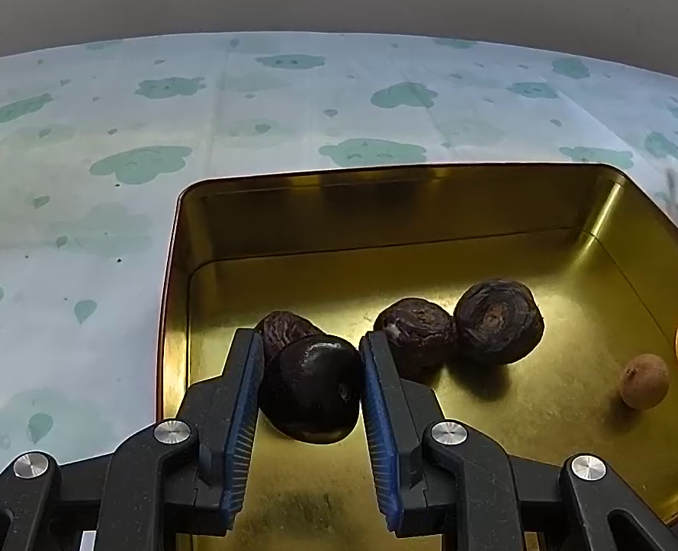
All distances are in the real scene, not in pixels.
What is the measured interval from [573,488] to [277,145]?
28.6cm

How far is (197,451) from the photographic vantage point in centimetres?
8.0

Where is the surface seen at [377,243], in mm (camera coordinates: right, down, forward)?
(20, -16, 239)

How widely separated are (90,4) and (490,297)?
25.55 inches

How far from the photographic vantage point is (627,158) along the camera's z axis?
0.331 metres

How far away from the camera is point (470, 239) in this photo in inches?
9.88

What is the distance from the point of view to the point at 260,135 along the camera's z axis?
319 mm

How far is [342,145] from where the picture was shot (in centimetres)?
31.7

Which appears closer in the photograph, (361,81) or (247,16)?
(361,81)

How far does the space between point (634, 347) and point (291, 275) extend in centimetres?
17.9

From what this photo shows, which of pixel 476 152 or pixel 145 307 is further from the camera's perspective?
pixel 476 152

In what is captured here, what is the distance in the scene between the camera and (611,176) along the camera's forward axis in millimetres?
230

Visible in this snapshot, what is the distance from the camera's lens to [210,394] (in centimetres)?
9.6

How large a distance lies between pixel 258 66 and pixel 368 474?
1.231ft

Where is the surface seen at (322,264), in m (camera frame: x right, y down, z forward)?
(-0.008, -0.005, 0.231)

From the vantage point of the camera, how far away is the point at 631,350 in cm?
20.4

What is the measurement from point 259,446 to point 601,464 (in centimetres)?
12.4

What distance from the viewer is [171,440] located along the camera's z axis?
0.078 m

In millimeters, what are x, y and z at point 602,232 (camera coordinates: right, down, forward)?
(159, -22, 251)

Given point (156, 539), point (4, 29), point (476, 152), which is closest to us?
point (156, 539)

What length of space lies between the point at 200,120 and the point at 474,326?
0.837ft

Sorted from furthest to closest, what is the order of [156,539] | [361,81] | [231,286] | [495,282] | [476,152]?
[361,81], [476,152], [231,286], [495,282], [156,539]

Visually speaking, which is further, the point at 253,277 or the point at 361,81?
the point at 361,81
